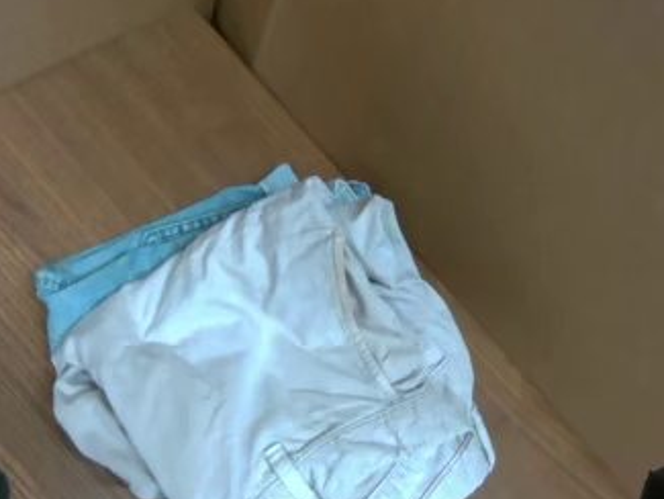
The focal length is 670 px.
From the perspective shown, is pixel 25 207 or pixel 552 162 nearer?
pixel 552 162

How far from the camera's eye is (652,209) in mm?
423

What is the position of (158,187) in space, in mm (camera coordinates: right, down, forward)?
(-149, -53, 570)

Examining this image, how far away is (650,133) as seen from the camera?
15.53 inches

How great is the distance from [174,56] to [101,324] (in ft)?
0.955

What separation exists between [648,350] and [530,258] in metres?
0.111

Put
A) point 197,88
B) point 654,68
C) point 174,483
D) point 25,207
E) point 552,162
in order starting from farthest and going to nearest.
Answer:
point 197,88
point 25,207
point 552,162
point 174,483
point 654,68

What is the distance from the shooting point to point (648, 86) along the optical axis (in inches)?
14.86

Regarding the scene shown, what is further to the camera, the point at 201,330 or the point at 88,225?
the point at 88,225

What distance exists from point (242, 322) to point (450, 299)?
24.1 cm

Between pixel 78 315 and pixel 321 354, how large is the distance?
0.604 feet

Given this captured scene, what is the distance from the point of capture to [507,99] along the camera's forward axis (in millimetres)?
455

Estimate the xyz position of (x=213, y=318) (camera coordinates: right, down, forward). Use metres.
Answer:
(-0.085, 0.049, 0.472)

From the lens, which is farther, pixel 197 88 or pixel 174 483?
pixel 197 88

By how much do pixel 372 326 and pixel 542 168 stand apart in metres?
0.165

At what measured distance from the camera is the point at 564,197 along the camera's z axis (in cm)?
46.8

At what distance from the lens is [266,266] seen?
0.485 m

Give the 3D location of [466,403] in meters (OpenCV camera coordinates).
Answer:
(0.101, 0.116, 0.499)

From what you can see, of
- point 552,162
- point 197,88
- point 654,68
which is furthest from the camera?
point 197,88

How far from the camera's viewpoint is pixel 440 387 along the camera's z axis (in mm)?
490

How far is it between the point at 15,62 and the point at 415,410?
414mm

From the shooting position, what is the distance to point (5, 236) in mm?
506

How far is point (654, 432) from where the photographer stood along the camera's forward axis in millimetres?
545
